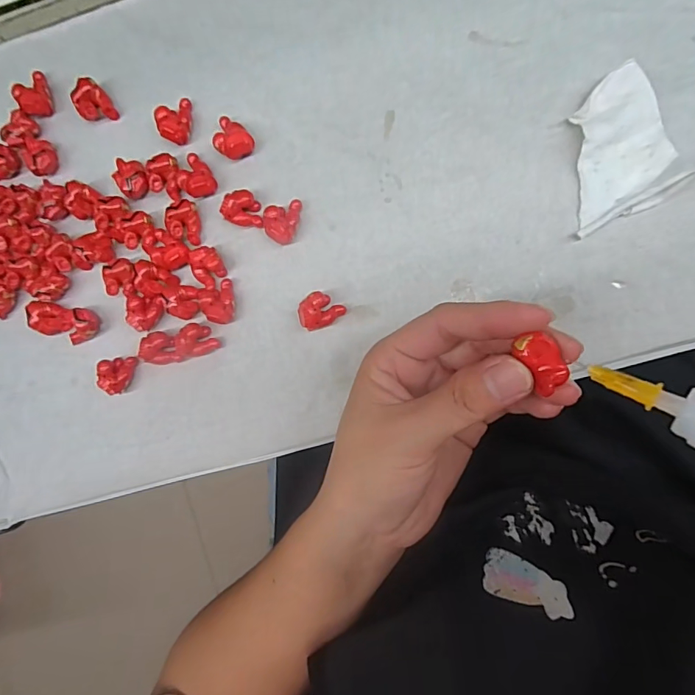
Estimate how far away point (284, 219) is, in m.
0.234
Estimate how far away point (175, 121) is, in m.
0.241
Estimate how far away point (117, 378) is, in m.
0.249
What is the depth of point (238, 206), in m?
0.237
